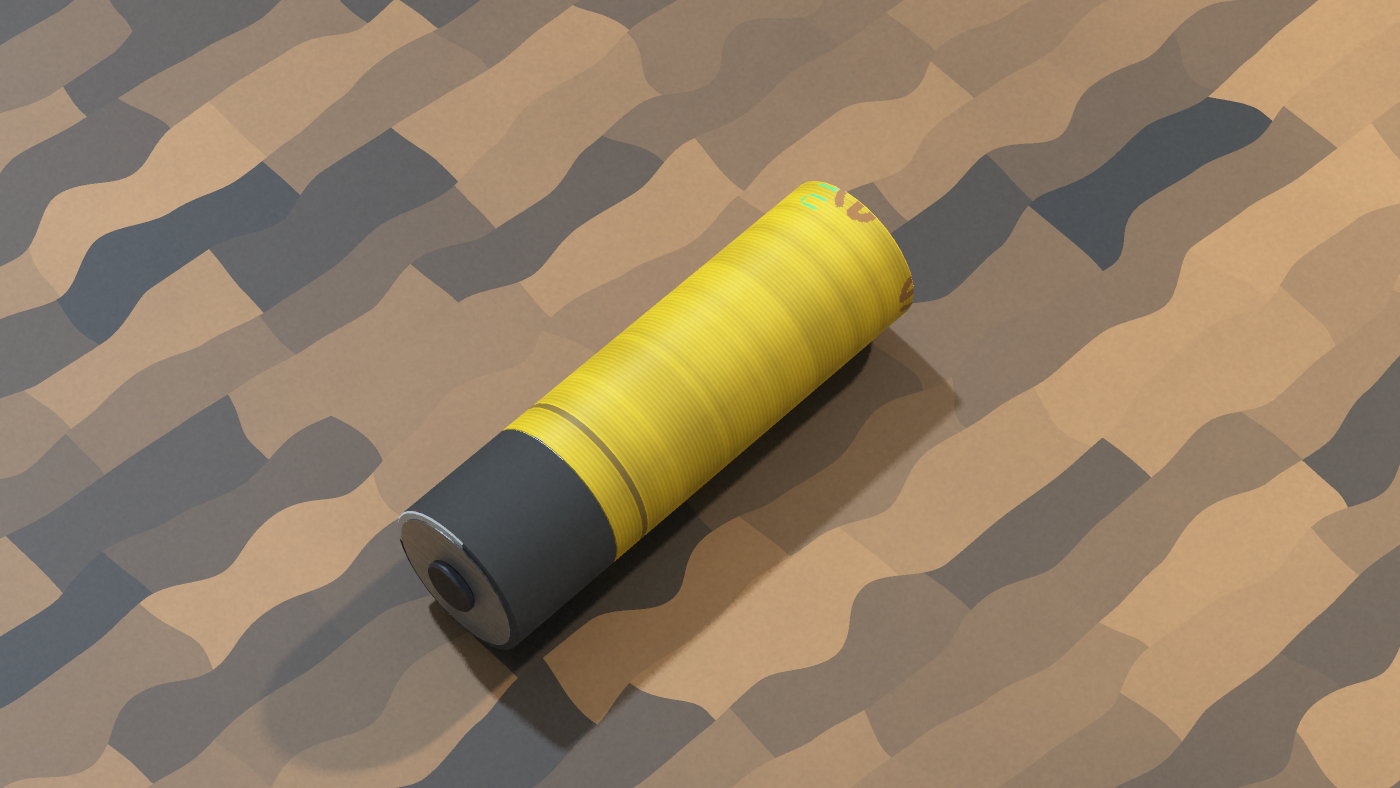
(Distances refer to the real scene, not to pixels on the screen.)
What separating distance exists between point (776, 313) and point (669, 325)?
13 mm

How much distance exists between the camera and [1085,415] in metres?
0.487

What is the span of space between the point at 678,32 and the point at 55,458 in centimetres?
10.4

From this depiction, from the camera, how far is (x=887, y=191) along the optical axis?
508 millimetres

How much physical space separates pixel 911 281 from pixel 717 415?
33mm

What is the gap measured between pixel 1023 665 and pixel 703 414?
0.049 m

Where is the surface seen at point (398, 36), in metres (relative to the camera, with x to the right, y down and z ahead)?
(-0.041, -0.049, 0.523)

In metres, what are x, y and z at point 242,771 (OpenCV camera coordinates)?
(-0.055, 0.045, 0.459)

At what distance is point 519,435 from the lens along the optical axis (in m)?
0.462

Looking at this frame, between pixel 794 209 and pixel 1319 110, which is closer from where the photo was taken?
pixel 794 209

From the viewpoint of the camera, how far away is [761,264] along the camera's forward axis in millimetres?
475

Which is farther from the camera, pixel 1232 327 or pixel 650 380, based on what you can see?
pixel 1232 327

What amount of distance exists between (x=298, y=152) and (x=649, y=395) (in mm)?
75

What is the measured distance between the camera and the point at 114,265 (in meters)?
0.501

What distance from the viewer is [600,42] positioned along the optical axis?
522 millimetres

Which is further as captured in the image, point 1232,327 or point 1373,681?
point 1232,327

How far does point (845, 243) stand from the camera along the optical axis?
1.566ft

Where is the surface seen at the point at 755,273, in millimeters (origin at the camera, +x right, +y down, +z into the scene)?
(7, -15, 474)

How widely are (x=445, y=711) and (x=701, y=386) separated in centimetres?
5.0

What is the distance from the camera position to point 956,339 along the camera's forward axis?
1.621 feet

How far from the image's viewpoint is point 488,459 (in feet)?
1.510
